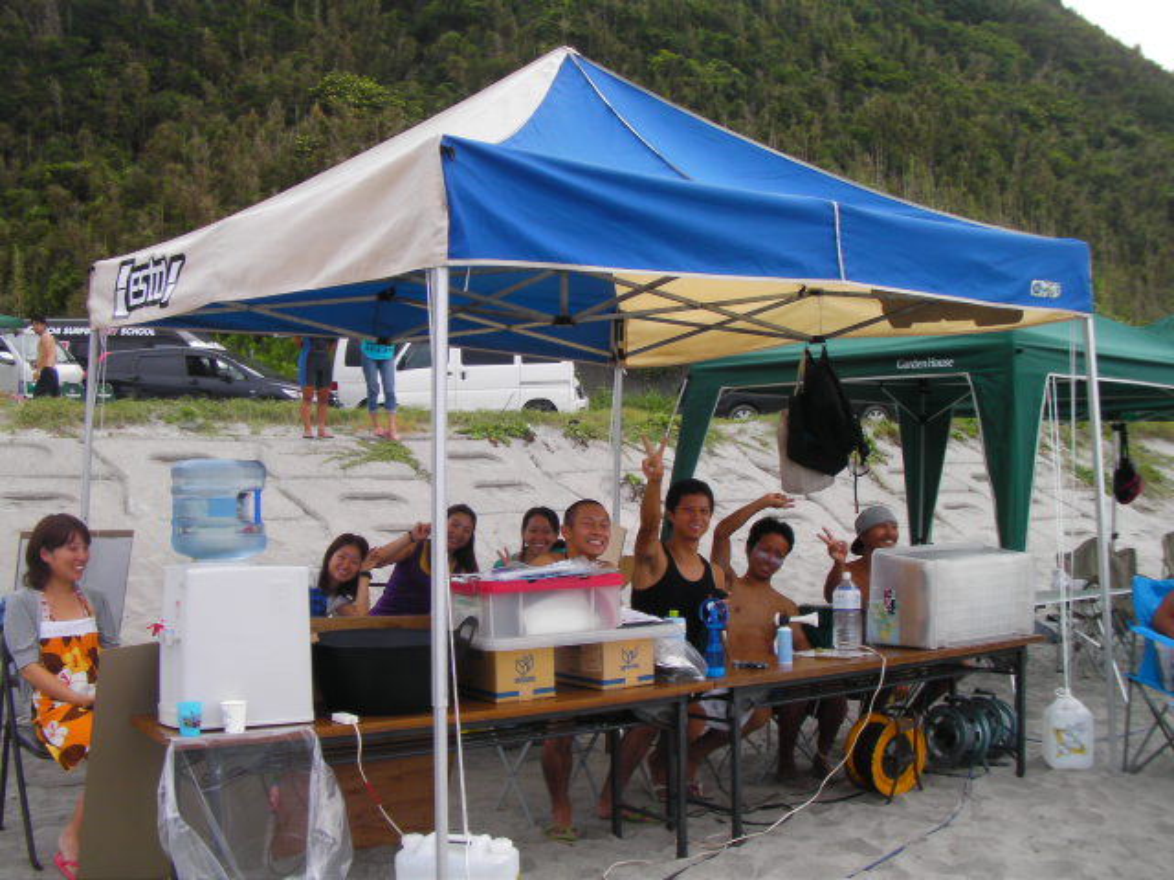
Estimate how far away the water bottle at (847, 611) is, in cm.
510.0
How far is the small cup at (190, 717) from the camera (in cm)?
359.0
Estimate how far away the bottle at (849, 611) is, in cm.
510.0
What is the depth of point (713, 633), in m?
4.439
